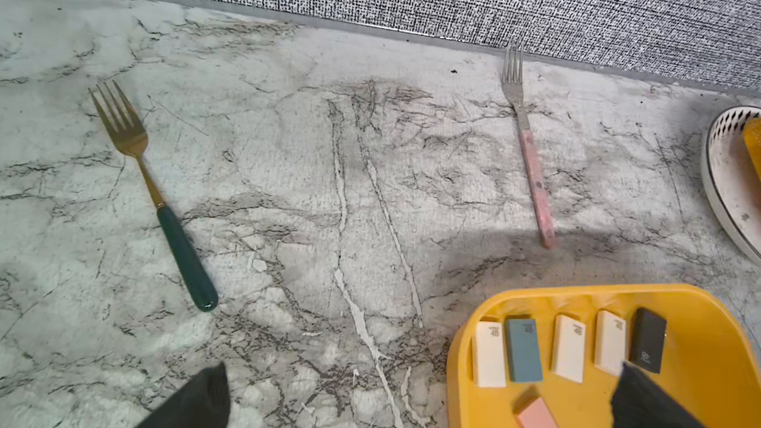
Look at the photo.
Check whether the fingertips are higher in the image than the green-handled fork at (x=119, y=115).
No.
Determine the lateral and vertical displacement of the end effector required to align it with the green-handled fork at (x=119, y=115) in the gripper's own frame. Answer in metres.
The gripper should go 0.238 m to the left and 0.024 m down.
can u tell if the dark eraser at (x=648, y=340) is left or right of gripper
Right.
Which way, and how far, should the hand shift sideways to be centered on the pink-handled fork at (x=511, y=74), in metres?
Maybe 0.110 m to the right.
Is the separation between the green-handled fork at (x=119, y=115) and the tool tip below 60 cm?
yes
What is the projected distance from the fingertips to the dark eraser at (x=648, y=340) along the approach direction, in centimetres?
Something like 17.8 cm.
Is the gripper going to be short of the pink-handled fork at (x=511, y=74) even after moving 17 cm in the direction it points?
yes
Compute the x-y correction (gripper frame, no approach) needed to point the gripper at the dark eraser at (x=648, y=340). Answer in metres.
The sideways and vertical offset from the gripper's axis to the dark eraser at (x=648, y=340) is 0.205 m to the right and 0.195 m down.
